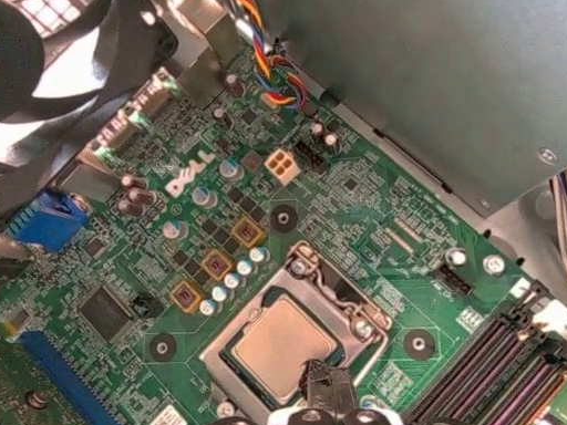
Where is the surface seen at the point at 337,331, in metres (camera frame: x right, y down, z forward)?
(0.022, 0.048, 0.176)

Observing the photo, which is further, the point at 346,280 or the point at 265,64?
the point at 346,280

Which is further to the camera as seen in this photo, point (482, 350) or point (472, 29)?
point (482, 350)

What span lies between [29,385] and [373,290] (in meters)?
0.140

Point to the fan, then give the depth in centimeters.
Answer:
(17, 66), 11.9 centimeters

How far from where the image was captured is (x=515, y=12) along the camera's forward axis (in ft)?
0.274

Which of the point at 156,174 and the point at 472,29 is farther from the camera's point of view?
the point at 156,174

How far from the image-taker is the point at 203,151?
0.206m

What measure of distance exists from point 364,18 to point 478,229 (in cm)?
10.7

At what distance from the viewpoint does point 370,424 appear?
104mm

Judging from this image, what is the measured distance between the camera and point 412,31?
0.382ft

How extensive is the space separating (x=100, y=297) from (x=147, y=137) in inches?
3.01

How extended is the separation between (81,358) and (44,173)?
8.9 cm

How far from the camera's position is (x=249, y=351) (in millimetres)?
179

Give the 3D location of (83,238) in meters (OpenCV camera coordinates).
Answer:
(-0.093, 0.012, 0.207)

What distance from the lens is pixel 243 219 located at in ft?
0.617

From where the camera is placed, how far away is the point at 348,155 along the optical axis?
0.194 metres

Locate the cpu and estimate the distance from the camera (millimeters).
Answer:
(281, 349), 177 millimeters

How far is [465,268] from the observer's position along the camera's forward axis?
17.6cm
